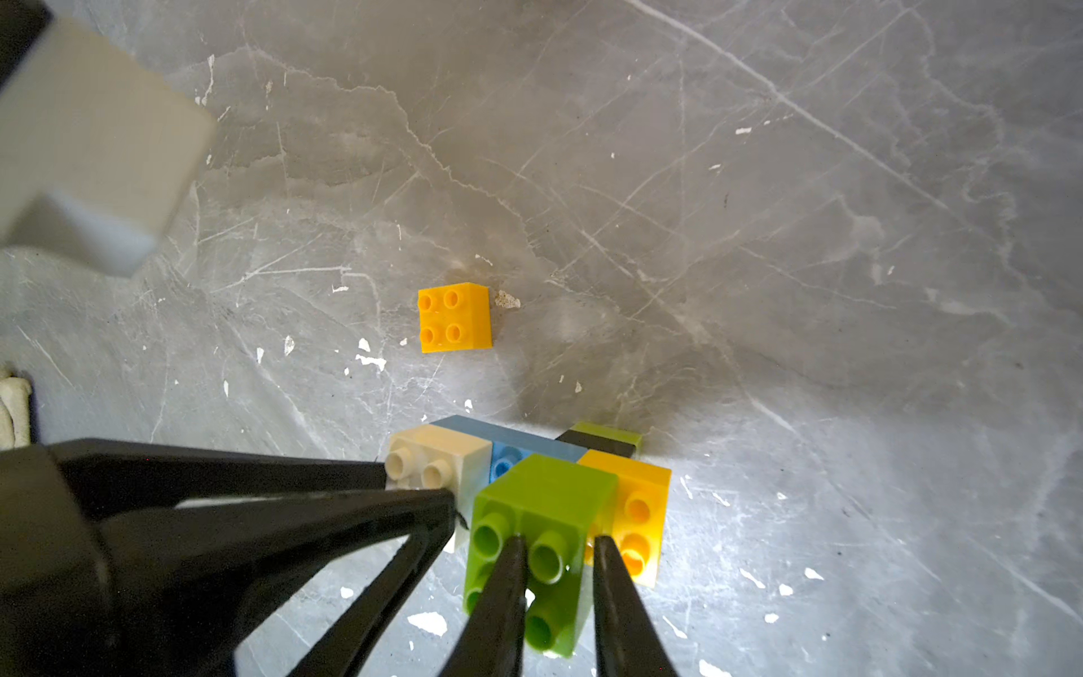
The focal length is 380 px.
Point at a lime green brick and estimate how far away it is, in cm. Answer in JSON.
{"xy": [592, 429], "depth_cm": 17.1}
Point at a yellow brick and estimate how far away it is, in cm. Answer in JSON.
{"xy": [457, 328], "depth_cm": 17.9}
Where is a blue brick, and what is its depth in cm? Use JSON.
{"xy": [513, 443], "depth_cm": 13.5}
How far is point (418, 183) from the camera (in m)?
0.204
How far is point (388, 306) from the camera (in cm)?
21.1
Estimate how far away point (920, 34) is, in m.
0.137
